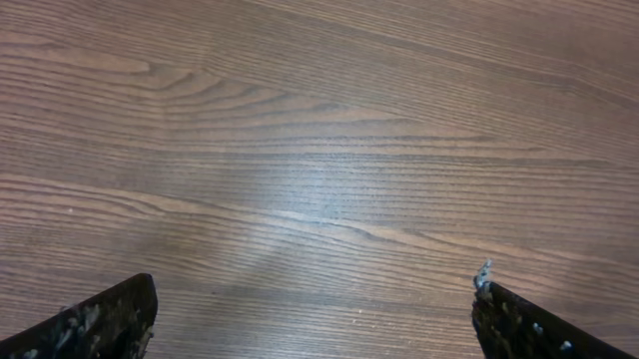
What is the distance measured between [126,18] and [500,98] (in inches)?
16.24

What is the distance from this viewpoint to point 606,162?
40.4cm

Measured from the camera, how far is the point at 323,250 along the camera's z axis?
1.029 ft

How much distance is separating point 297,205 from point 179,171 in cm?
11.3

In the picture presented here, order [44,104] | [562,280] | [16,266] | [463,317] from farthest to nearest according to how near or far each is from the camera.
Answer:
[562,280]
[463,317]
[44,104]
[16,266]

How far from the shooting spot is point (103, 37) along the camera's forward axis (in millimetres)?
301

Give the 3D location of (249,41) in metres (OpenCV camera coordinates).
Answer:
(-0.073, -0.142, 0.330)

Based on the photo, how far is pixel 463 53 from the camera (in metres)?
0.384

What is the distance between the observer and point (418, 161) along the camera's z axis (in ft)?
1.146

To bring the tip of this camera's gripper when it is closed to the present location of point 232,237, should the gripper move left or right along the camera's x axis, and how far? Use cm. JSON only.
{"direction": "left", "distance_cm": 8.0}

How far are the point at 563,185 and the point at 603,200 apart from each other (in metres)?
0.060

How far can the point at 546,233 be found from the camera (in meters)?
0.369

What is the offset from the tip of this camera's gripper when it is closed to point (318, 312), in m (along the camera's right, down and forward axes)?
(-0.001, 0.091, 0.209)

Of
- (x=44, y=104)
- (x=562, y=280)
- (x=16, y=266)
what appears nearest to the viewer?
(x=16, y=266)

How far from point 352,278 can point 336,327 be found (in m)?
0.047

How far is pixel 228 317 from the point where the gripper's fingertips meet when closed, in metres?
0.227

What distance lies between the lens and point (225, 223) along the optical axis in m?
0.298

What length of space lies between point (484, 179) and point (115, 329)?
0.372 metres

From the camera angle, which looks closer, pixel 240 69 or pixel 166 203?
pixel 166 203

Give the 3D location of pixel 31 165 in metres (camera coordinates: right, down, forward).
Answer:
(-0.246, -0.013, 0.273)

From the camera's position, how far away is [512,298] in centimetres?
8.0

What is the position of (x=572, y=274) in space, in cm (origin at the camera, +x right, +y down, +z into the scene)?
(28.9, 10.9, 36.9)

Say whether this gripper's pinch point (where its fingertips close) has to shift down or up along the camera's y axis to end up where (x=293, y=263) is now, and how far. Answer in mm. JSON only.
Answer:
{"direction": "down", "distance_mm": 45}

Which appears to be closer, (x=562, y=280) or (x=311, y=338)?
(x=311, y=338)

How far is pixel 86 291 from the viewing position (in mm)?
268

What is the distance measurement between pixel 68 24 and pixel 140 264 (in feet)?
0.758

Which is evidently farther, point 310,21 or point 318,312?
point 310,21
